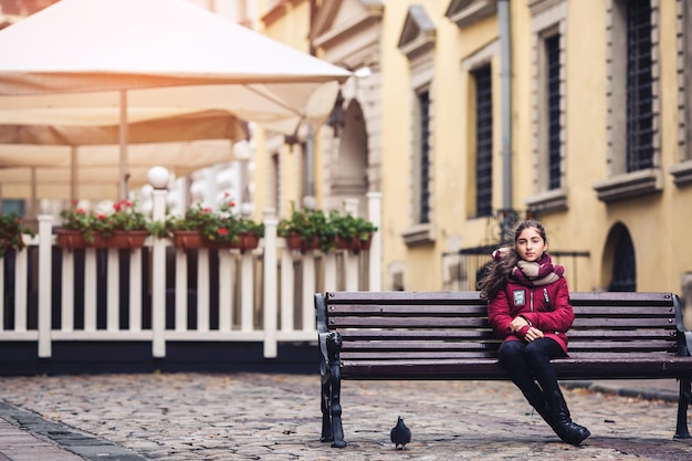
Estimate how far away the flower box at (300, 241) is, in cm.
1501.6
